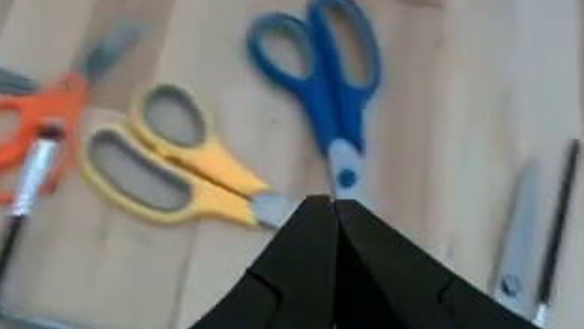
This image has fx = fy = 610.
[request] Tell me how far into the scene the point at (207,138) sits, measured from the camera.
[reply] 326 millimeters.
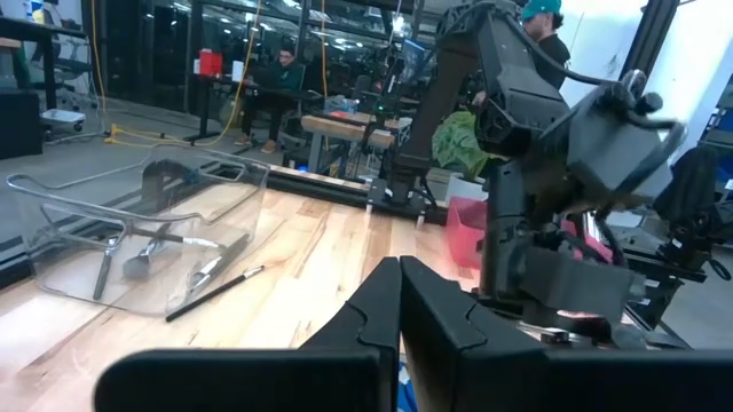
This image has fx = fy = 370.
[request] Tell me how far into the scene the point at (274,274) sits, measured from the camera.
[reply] 491 millimeters.
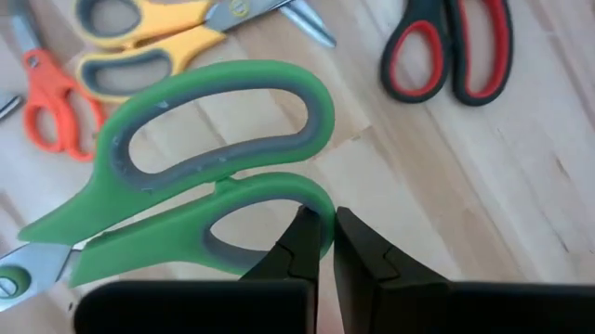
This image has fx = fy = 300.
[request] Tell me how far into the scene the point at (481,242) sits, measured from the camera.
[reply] 212 millimeters.
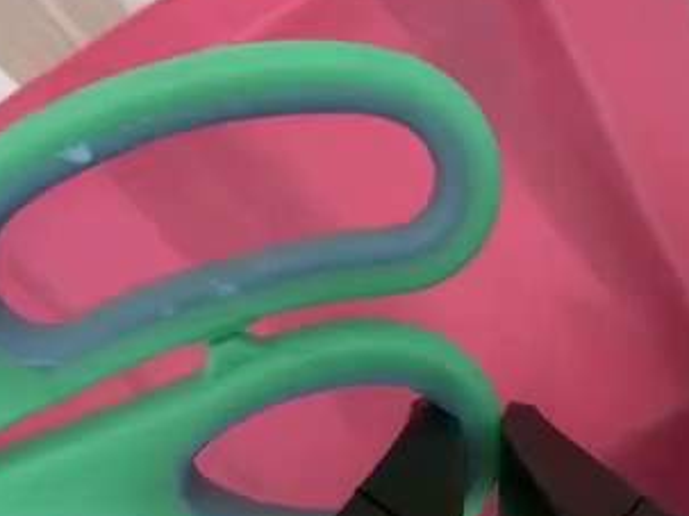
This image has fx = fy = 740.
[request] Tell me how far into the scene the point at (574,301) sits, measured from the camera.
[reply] 228 millimeters.
